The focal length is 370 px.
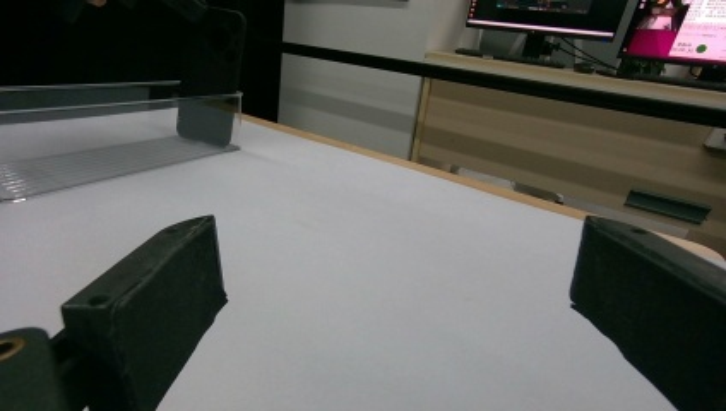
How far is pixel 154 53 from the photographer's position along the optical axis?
3.207ft

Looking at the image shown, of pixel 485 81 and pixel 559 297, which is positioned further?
pixel 485 81

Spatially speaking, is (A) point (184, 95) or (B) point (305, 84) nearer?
(A) point (184, 95)

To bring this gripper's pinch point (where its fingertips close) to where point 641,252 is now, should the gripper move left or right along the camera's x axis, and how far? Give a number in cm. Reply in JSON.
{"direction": "right", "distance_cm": 4.8}

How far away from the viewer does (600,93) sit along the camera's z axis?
0.946 metres

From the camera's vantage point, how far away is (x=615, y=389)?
0.199 meters

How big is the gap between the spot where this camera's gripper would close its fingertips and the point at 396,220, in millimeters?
248

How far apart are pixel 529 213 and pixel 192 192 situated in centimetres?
35.5

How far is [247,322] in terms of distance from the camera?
0.214 m

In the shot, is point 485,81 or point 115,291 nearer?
point 115,291

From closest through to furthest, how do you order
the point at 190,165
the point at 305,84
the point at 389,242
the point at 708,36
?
the point at 389,242
the point at 190,165
the point at 708,36
the point at 305,84

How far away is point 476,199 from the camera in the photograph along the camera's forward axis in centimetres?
43.2

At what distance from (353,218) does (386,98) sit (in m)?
1.320

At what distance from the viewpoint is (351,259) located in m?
0.288

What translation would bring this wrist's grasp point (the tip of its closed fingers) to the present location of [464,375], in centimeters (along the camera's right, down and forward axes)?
(4.6, 8.4, 8.5)

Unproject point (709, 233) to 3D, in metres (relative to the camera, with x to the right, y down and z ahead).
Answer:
(1.104, 0.092, 1.175)

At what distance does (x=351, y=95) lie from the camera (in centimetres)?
166.1

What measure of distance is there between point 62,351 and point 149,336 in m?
0.012

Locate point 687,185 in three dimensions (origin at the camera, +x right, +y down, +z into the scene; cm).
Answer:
(102.5, -6.0, 116.4)

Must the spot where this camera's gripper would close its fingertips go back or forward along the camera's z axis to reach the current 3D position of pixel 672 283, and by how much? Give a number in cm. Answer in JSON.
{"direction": "back", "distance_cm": 4.4}

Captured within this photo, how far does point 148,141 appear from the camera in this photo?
1.281 feet

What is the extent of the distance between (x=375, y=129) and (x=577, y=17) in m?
0.926

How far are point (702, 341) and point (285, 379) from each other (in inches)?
6.49

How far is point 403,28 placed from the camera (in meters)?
1.441

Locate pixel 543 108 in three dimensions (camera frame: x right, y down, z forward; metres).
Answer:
(0.641, -0.340, 1.310)

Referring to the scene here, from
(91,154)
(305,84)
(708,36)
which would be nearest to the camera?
(91,154)

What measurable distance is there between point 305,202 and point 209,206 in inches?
3.49
